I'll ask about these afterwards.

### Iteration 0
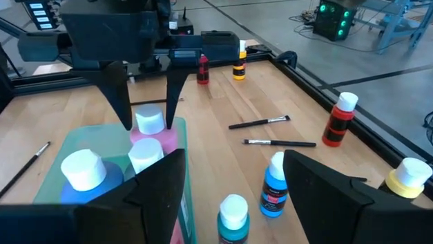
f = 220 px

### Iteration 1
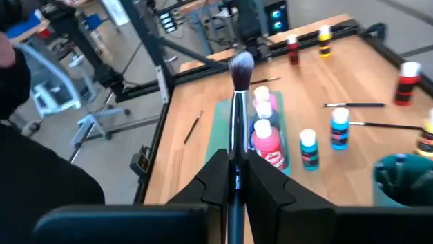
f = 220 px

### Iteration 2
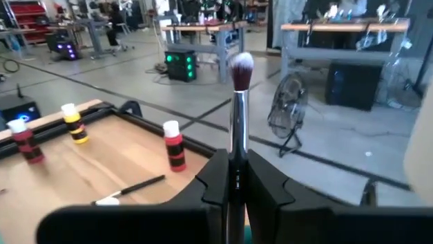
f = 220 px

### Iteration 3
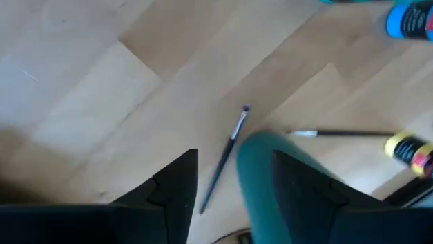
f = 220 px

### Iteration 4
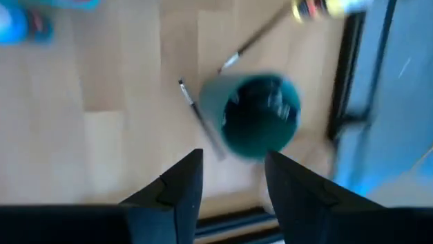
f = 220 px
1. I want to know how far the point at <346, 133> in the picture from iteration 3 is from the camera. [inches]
9.9in

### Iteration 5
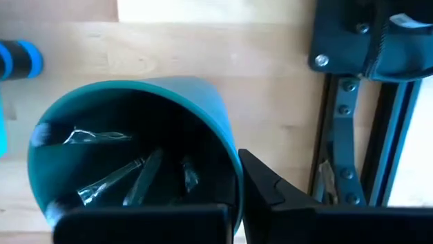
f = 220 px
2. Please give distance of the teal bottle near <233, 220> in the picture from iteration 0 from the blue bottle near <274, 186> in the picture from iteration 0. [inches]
3.2in
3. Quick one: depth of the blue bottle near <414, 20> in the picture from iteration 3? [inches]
7.0in
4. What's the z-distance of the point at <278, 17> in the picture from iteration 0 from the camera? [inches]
161.0in
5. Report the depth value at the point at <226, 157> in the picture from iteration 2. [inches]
3.7in
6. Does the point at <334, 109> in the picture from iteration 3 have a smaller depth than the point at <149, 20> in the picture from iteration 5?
No
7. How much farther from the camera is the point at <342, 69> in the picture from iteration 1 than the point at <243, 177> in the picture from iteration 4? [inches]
12.1in
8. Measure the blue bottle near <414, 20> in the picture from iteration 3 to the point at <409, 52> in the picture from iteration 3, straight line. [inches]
2.2in
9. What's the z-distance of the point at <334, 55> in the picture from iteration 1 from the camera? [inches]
29.1in
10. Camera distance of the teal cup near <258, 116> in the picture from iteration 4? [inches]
9.9in
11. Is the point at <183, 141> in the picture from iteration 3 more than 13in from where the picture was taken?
No
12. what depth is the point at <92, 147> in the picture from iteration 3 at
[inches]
8.0in
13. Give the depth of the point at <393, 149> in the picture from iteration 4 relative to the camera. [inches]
18.6in
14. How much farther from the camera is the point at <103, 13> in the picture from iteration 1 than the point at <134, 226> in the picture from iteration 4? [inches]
206.1in
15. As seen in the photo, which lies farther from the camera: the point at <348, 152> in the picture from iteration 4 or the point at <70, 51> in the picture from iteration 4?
The point at <348, 152> in the picture from iteration 4
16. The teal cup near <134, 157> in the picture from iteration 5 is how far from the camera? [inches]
5.5in
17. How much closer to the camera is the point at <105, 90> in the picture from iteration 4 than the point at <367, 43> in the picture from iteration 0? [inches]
109.9in
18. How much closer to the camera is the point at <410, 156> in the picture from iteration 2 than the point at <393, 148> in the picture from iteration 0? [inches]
8.3in
